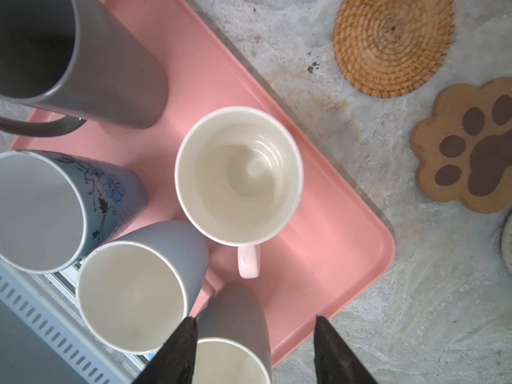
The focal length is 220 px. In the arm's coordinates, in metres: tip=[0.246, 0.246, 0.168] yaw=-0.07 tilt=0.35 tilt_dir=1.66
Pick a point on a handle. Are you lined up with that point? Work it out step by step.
Handle: at (249, 252)
Spot straight below the gripper: (258, 264)
Gap right in the image ≈ -0.007 m
Gap up in the image ≈ 0.008 m
Image right, in the arm's axes = (cos(yaw), sin(yaw)) = (cos(-0.07), sin(-0.07)) = (0.998, -0.070)
Image up, in the arm's axes = (-sin(yaw), cos(yaw)) = (0.070, 0.998)
Move = gap right × image right + gap up × image up = -0.007 × (0.998, -0.070) + 0.008 × (0.070, 0.998) = (-0.006, 0.008) m
New position = tip + move = (0.246, 0.246) + (-0.006, 0.008) = (0.240, 0.254) m
Length of the move = √((-0.006)² + 0.008²) = 0.010 m
Lined up (within 0.02 m)? 0.010 < 0.02, so yes
